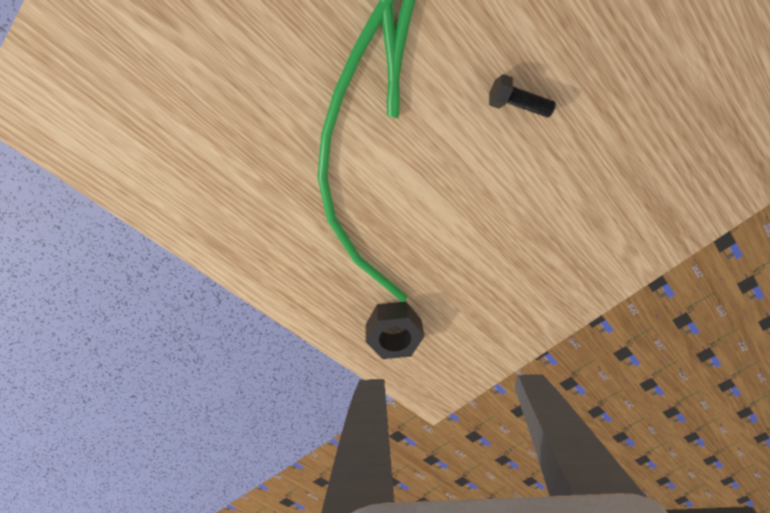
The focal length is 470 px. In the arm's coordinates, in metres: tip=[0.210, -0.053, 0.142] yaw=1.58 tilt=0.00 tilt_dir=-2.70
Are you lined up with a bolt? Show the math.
Bolt: at (518, 97)
Where the gripper would land: (400, 161)
Error right in the picture ≈ 0.064 m
Error up in the picture ≈ 0.040 m
Picture right, in the arm's axes = (cos(yaw), sin(yaw)) = (cos(1.58), sin(1.58)) = (-0.009, 1.000)
Picture up, in the arm's axes = (-sin(yaw), cos(yaw)) = (-1.000, -0.009)
Move = error right × picture right + error up × picture up = 0.064 × (-0.009, 1.000) + 0.040 × (-1.000, -0.009) = (-0.041, 0.064) m
New position = tip + move = (0.210, -0.053) + (-0.041, 0.064) = (0.169, 0.011) m
Length of the move = √((-0.041)² + 0.064²) = 0.076 m
Lined up (within 0.02 m)? 0.076 ≥ 0.02, so no
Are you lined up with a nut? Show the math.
Nut: at (398, 340)
Where the gripper would land: (400, 161)
Error right in the picture ≈ 0.002 m
Error up in the picture ≈ -0.141 m
Picture right, in the arm's axes = (cos(yaw), sin(yaw)) = (cos(1.58), sin(1.58)) = (-0.009, 1.000)
Picture up, in the arm's axes = (-sin(yaw), cos(yaw)) = (-1.000, -0.009)
Move = error right × picture right + error up × picture up = 0.002 × (-0.009, 1.000) + (-0.141) × (-1.000, -0.009) = (0.141, 0.003) m
New position = tip + move = (0.210, -0.053) + (0.141, 0.003) = (0.351, -0.050) m
Length of the move = √(0.141² + 0.003²) = 0.141 m
Lined up (within 0.02 m)? 0.141 ≥ 0.02, so no
